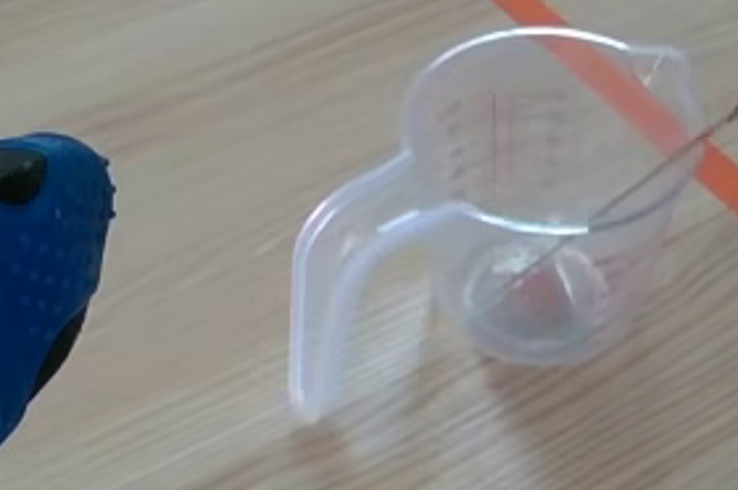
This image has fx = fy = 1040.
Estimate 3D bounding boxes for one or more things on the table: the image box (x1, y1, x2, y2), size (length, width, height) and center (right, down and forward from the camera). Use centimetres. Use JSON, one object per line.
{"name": "clear plastic measuring cup", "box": [290, 29, 698, 422], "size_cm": [13.3, 9.3, 8.7], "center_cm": [4.6, 0.4, 33.5]}

